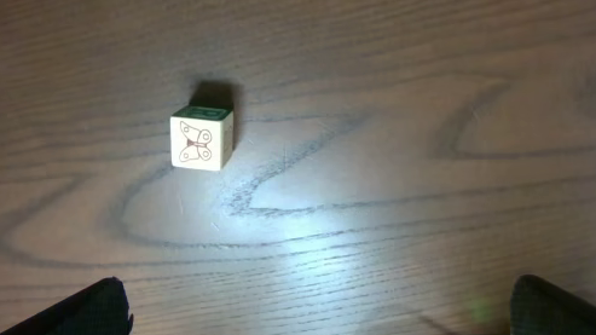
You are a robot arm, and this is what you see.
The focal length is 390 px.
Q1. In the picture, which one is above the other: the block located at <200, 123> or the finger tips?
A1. the block located at <200, 123>

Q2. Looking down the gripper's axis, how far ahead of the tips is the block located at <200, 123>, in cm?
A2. 13.6

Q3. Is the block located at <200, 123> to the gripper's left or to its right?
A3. left

